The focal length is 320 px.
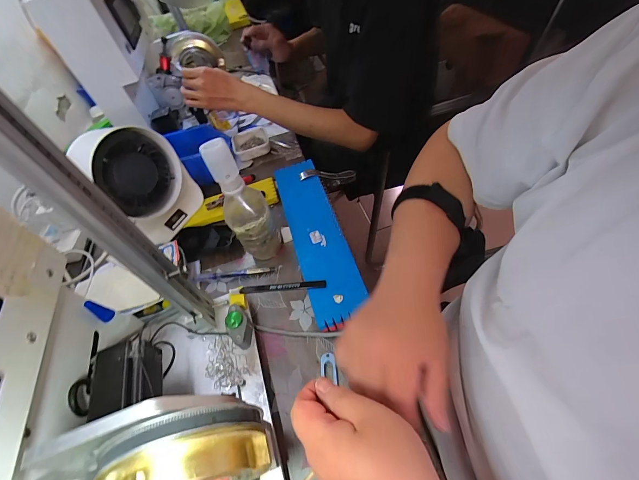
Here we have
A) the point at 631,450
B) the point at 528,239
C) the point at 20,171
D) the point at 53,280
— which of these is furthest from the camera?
the point at 53,280

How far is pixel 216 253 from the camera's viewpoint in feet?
1.845

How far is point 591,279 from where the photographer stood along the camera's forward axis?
228 millimetres

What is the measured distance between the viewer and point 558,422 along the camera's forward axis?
0.775 feet

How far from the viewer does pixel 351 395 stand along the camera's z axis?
0.802 ft

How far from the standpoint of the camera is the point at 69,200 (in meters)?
0.258

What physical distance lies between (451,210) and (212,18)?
1269 millimetres

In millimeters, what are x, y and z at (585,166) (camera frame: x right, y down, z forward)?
(182, -50, 219)

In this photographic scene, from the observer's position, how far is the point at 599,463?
204 mm

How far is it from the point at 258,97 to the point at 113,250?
0.439m

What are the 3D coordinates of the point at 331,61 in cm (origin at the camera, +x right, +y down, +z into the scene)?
(3.2, -47.5, 85.4)

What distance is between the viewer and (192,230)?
58.5 centimetres

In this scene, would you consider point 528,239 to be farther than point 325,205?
No

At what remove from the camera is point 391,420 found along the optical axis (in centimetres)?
22.2

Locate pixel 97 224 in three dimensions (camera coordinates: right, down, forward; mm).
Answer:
(-196, -14, 279)

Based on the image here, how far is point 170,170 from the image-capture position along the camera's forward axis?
0.586m

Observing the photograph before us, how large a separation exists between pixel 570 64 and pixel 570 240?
0.433ft

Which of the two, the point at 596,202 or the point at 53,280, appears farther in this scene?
the point at 53,280

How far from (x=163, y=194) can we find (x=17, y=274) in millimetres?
316

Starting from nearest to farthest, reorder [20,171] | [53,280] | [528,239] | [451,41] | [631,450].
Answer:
[631,450] < [20,171] < [528,239] < [53,280] < [451,41]

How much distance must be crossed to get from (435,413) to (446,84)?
0.945 m

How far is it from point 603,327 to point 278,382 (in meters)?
0.341

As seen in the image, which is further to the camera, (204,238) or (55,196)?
(204,238)
